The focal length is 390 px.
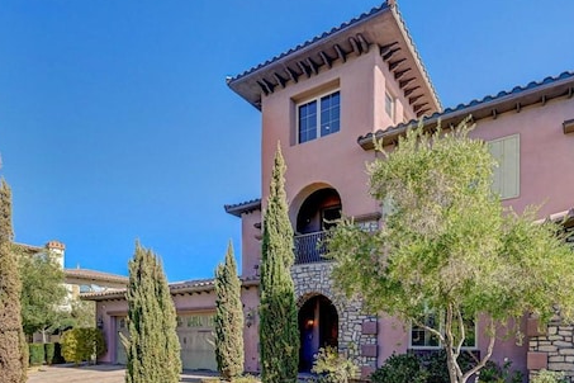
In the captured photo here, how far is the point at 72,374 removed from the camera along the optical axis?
55.1 ft

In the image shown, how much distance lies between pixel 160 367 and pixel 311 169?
9094 mm

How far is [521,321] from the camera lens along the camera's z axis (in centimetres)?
829

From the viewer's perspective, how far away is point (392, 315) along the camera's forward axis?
7.25m

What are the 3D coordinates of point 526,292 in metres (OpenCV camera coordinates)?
(4.22, 1.77, 6.29)

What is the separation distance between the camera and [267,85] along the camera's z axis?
15.3 metres

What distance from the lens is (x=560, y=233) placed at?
782 centimetres

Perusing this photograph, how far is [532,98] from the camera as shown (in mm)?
9880

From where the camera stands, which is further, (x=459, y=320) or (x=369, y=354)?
(x=369, y=354)

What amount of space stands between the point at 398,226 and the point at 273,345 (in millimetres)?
3298

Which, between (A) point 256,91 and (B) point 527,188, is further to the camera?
(A) point 256,91

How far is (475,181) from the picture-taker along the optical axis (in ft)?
22.4

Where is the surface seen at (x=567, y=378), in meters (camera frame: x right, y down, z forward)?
(5.91, 3.94, 7.32)

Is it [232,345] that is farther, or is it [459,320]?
[232,345]

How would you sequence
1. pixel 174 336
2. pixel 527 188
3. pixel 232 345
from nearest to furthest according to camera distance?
pixel 174 336, pixel 527 188, pixel 232 345

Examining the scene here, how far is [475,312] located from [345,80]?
8.89m

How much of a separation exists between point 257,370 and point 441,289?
1004 cm

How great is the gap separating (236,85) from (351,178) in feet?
20.0

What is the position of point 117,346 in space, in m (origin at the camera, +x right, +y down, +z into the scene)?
(-8.55, 7.94, 20.29)

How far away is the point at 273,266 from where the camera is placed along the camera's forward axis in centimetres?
766

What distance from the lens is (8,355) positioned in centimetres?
865

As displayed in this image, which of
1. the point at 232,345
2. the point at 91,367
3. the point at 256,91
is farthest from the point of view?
the point at 91,367

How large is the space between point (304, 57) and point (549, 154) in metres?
8.29
